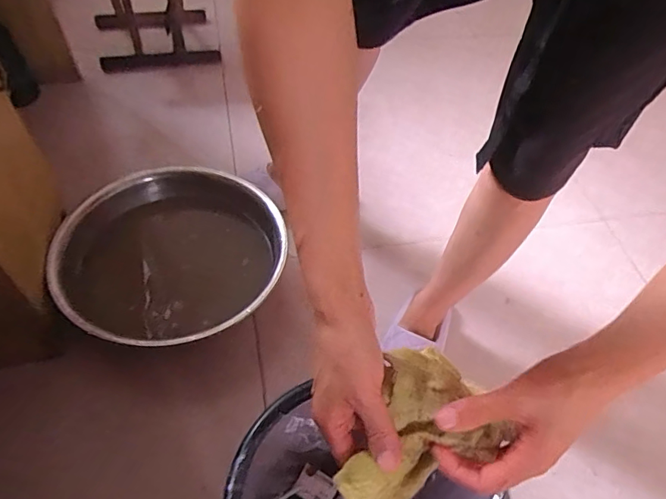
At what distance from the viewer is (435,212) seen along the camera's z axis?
3.514ft

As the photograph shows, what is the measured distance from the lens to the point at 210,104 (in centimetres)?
121.6

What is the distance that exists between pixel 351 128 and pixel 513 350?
66.1cm

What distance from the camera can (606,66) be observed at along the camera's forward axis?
1.372ft

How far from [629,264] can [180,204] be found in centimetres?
93.0

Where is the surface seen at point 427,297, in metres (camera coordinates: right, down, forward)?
(0.152, 0.079, 0.750)

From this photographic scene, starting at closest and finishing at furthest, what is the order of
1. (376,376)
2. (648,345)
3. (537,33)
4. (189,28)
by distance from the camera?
(648,345), (376,376), (537,33), (189,28)

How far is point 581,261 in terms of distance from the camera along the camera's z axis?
38.60 inches

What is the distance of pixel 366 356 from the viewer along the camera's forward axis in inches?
12.33

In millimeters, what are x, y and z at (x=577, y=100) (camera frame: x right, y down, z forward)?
(224, -136, 437)

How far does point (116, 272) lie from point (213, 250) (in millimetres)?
184

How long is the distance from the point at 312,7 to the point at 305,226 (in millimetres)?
128

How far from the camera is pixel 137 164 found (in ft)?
3.720

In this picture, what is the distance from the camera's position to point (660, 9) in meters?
0.388

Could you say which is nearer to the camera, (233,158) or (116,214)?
(116,214)

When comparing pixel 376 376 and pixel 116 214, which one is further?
pixel 116 214

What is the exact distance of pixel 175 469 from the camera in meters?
0.680

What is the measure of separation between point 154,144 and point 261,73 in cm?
96.1

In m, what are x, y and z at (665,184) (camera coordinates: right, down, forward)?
(0.821, -0.158, 1.156)

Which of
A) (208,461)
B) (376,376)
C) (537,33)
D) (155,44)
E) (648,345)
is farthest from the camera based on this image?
(155,44)

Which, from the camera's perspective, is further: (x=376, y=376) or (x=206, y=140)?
(x=206, y=140)

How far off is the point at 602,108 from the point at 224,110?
941 mm

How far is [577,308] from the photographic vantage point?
89.7cm
